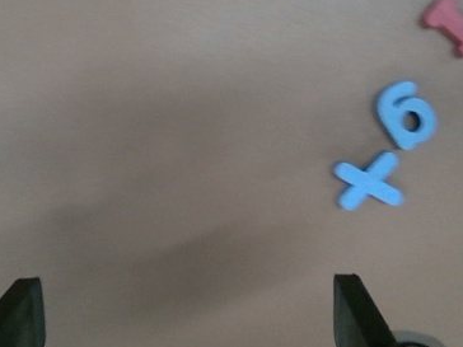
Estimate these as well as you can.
How far left or right of the fingertips is the red letter at (457, 26), in meters?
right: 0.129
Seen from my wrist camera, is the red letter at (457, 26) above or below my line, and how far, in meters?
up: 0.089
Measured only along the gripper's pointing direction, how far away from the fingertips is the red letter at (457, 26), in meters? Just the number.
0.091
